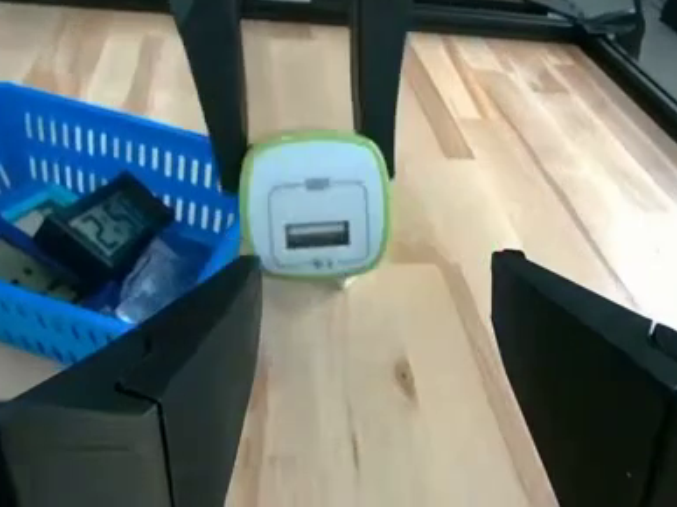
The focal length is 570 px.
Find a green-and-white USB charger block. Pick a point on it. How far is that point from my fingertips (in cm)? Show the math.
Where the fingertips would meet: pixel (390, 284), depth ≈ 10.9 cm
Green-and-white USB charger block: pixel (315, 173), depth ≈ 10.9 cm
Ahead = object depth − fingertip depth = 10.9 − 10.9 = 0.0 cm
Right of the fingertips ≈ -1.4 cm
Down from the fingertips ≈ -2.1 cm
Straight-line distance = √(ahead² + right² + down²) = √(0.0² + (-1.4)² + (-2.1)²) = 2.5 cm
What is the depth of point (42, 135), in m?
0.289
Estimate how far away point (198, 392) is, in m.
0.070
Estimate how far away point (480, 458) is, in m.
0.228
